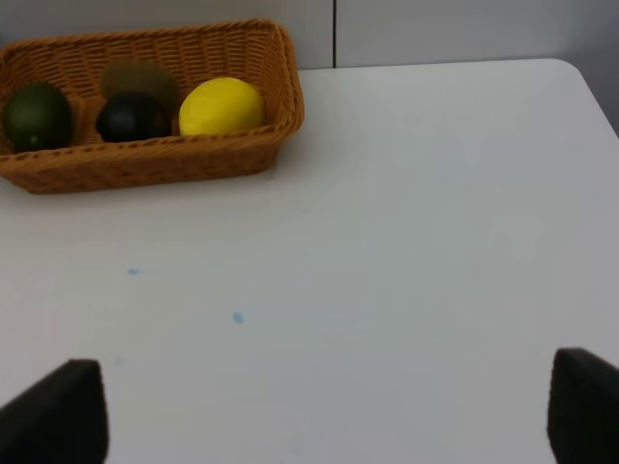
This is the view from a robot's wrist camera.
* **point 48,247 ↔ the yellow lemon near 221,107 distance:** 192 mm
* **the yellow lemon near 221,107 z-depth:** 515 mm
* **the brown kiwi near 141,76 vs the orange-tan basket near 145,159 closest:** The orange-tan basket
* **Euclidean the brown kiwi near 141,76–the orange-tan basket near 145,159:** 132 mm
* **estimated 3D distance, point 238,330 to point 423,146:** 268 mm
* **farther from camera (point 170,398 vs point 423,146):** Point 423,146
